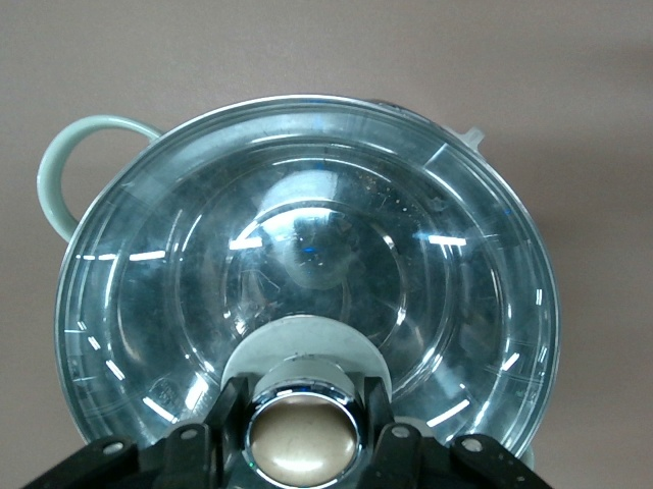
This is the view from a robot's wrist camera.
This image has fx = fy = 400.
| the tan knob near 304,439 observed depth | 13.6 centimeters |
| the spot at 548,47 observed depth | 29.4 centimeters |
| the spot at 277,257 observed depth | 22.3 centimeters |
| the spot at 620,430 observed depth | 36.1 centimeters |
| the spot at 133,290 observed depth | 19.7 centimeters |
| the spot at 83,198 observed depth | 30.7 centimeters |
